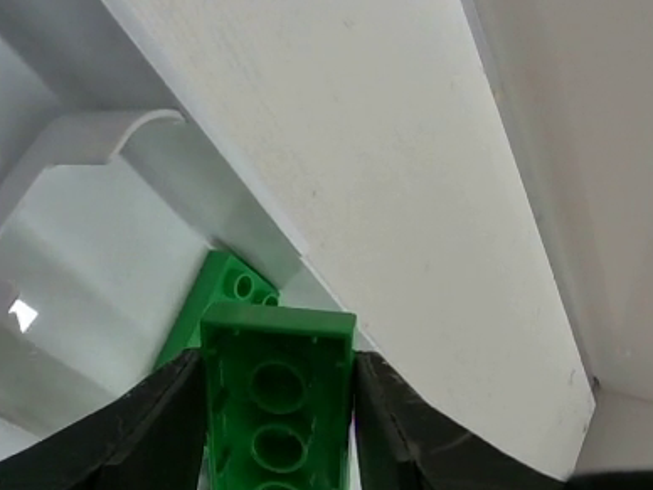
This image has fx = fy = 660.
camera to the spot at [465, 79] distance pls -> Roughly 35.0 cm
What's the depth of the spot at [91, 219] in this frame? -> Roughly 17.9 cm
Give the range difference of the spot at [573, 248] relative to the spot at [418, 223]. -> Roughly 18.6 cm
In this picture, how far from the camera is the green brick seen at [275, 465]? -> Roughly 14.2 cm
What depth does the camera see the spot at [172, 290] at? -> Roughly 20.5 cm
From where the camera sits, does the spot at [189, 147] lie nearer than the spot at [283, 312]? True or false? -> False
